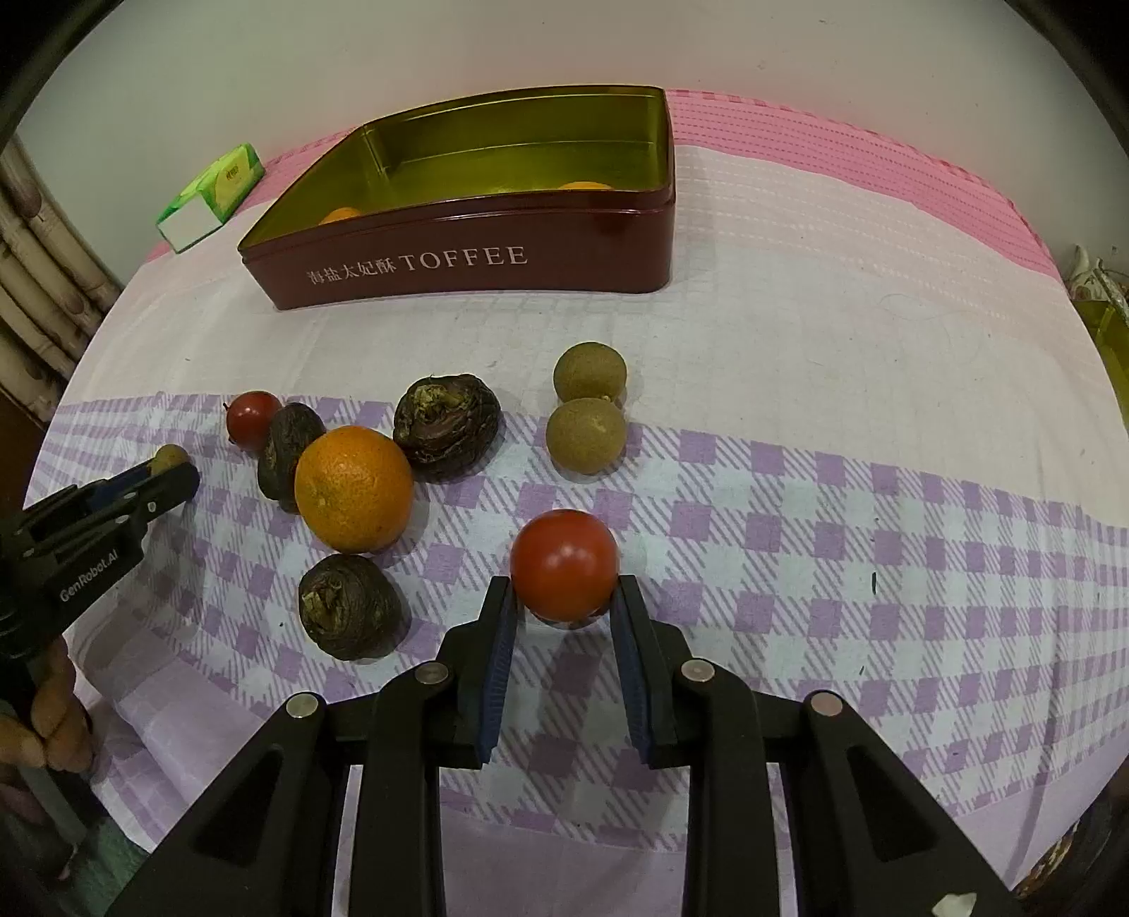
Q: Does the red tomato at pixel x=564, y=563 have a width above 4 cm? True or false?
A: false
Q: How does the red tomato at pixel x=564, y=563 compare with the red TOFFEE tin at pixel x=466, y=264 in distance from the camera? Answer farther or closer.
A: closer
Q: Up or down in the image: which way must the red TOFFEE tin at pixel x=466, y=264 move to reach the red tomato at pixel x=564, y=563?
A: down
